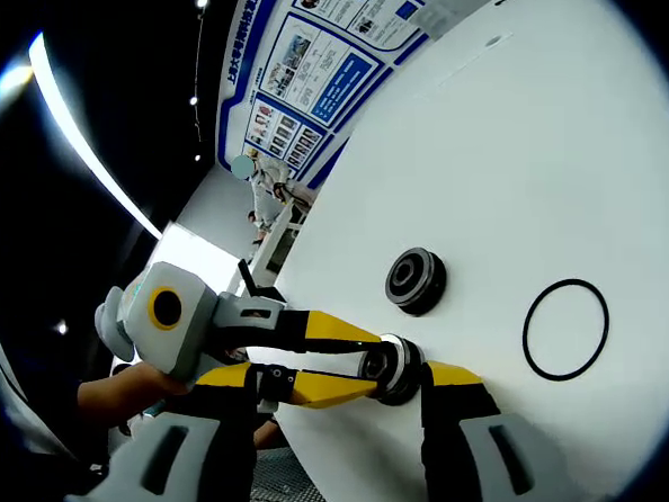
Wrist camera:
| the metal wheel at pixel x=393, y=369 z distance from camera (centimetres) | 12 |
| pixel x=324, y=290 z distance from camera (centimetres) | 31 |
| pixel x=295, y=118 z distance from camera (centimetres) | 262 |
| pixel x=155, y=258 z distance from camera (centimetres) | 334 |
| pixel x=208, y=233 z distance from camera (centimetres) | 388 |
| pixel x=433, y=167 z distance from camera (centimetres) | 22 |
